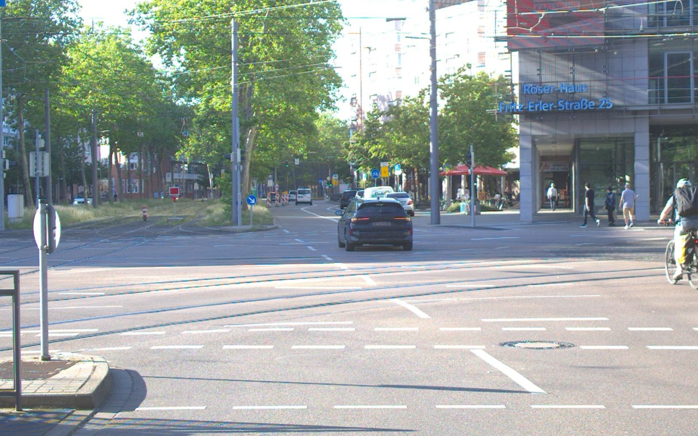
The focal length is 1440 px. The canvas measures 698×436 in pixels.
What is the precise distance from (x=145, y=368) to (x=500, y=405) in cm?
366

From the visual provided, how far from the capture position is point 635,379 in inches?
469

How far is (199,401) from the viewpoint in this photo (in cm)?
1077

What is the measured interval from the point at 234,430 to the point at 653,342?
6673 millimetres

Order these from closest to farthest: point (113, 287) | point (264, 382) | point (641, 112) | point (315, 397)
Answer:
point (315, 397)
point (264, 382)
point (113, 287)
point (641, 112)

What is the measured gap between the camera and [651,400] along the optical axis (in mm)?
10869

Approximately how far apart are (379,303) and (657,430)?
10784mm

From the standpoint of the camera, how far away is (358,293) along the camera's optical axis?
71.1 ft

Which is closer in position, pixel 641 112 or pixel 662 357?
pixel 662 357

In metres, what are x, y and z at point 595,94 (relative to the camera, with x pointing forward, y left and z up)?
(63.54, -10.89, 5.40)

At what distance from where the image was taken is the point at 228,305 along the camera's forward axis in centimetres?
2039

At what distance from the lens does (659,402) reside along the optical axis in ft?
34.8

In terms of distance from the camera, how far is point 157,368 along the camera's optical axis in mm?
12639

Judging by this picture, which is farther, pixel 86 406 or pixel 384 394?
pixel 384 394

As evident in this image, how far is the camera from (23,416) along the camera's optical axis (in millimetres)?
9988

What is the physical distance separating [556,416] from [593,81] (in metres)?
54.8

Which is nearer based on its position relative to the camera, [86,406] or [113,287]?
[86,406]

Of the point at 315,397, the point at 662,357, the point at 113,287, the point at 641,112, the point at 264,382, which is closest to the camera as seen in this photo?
the point at 315,397

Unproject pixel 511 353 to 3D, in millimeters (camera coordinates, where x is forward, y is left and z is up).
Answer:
(13761, -1549, -1282)

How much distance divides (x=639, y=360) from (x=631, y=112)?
167 feet

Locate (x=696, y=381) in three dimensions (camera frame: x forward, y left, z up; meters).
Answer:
(11.74, -2.83, -1.33)

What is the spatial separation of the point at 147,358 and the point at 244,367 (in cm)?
117

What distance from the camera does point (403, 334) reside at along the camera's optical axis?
15.6m
